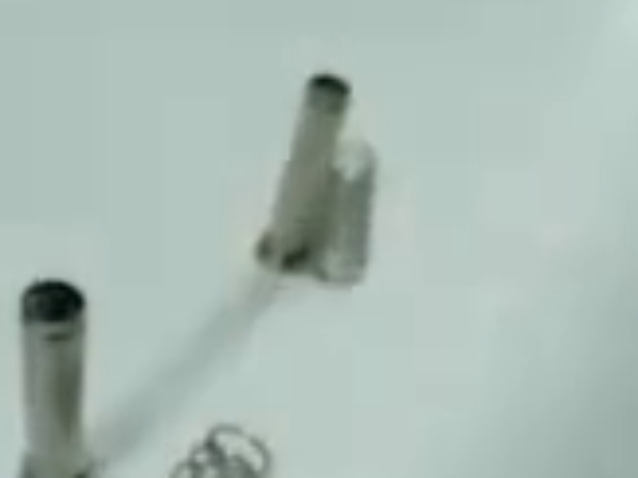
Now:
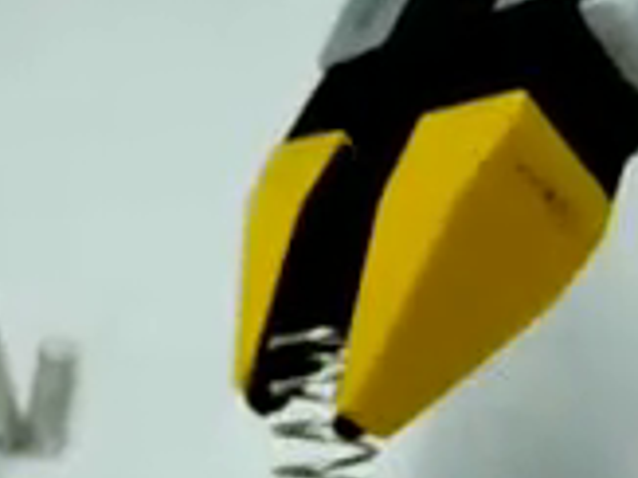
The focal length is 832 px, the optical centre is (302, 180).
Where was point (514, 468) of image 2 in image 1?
out of view
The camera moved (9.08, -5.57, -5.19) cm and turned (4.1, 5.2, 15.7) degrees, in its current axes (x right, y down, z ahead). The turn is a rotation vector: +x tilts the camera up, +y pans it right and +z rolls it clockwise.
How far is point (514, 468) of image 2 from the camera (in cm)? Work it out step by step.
Match in image 1: out of view, so can't triangulate
Depth by eye ~ 29.0 cm
